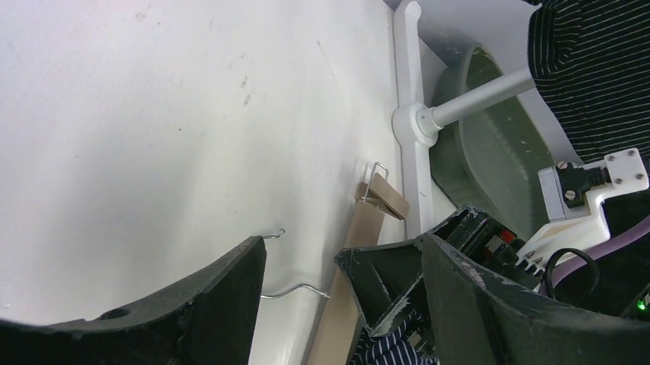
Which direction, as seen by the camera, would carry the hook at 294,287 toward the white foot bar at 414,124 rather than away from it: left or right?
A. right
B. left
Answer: A. right
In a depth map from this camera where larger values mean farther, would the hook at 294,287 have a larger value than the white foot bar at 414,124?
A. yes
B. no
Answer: B. no
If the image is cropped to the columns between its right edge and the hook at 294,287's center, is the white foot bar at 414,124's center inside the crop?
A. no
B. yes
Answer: B. yes
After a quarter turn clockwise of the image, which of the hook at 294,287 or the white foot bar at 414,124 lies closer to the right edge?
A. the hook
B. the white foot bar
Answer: B. the white foot bar
